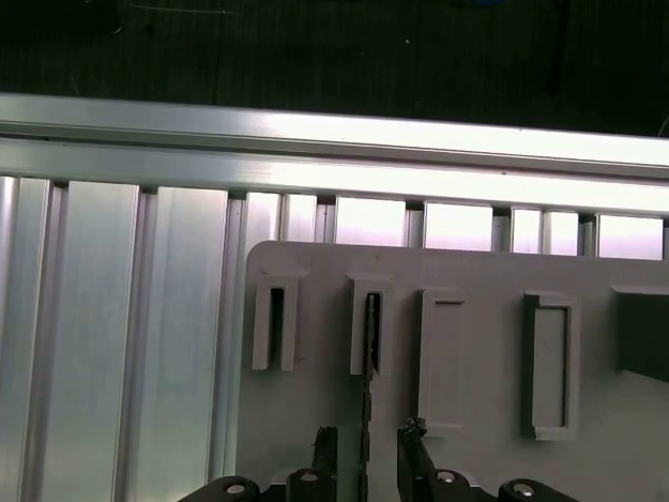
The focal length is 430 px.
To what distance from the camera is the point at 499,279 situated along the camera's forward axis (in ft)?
0.595

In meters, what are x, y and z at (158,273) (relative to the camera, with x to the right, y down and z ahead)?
(-0.077, 0.010, 0.186)

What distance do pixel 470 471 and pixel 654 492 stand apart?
0.266 feet

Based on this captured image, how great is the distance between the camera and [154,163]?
18.8 cm

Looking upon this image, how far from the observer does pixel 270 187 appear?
0.189 meters

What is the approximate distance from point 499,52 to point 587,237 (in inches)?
39.63

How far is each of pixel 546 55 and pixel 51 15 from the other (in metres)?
1.188

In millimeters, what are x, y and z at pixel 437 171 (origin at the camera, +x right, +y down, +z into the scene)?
(46, -36, 192)

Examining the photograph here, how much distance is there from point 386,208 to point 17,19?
123.3cm

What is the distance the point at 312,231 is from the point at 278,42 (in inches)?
38.24

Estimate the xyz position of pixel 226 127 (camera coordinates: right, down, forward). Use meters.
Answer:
(-0.048, -0.054, 0.188)

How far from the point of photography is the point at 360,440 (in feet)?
0.567

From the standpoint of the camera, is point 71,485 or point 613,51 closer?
point 71,485

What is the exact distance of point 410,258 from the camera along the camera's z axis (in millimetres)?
181

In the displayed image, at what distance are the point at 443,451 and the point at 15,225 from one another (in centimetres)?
21.0

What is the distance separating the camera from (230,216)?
189 millimetres

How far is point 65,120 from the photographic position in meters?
0.185

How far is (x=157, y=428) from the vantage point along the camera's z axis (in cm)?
18.2

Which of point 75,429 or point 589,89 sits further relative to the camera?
point 589,89

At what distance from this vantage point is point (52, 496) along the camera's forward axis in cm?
18.0

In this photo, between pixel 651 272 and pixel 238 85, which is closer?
pixel 651 272
